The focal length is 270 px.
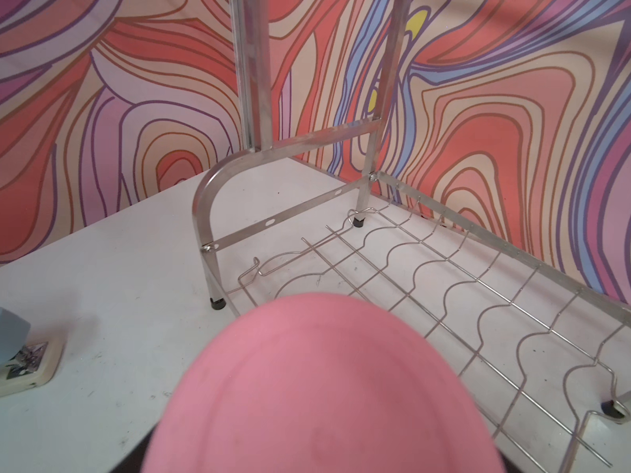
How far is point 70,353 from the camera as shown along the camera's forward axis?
0.800 feet

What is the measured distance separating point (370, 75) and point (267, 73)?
0.292m

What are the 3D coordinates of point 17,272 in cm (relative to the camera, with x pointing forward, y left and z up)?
(30.3, 35.4, -3.9)

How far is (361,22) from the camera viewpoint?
15.68 inches

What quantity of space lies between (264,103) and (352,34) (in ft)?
0.989

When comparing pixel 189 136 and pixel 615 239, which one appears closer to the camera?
pixel 615 239

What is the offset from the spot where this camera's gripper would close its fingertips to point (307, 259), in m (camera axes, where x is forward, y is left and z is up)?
(0.256, 0.008, 0.021)

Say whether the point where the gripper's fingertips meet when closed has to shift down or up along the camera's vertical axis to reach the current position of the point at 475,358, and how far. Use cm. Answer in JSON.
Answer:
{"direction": "down", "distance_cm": 6.5}

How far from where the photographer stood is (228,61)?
50.5cm

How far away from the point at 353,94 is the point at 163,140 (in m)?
0.344

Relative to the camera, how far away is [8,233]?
1.137 feet

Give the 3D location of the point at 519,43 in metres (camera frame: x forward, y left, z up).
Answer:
(0.315, -0.238, 0.211)

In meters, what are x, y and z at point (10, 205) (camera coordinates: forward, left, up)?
(0.338, 0.405, 0.039)

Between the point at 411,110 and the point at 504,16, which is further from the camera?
the point at 411,110

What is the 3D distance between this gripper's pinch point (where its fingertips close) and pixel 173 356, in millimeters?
213

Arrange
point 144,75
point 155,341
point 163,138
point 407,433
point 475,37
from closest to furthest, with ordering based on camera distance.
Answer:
1. point 407,433
2. point 155,341
3. point 475,37
4. point 144,75
5. point 163,138

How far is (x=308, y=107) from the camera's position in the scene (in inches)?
20.29

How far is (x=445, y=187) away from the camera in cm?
43.4

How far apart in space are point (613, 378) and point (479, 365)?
0.126 meters

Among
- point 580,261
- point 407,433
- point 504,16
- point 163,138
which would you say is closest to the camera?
point 407,433

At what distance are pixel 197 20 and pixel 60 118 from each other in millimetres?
253

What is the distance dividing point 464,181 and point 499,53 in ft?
0.514

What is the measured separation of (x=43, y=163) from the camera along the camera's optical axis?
34.8 cm

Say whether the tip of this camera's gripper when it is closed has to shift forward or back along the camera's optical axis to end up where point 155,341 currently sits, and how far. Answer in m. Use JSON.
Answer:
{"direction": "forward", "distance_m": 0.165}

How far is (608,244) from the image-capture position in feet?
1.147

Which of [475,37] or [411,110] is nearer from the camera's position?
[475,37]

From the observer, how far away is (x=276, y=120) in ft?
1.899
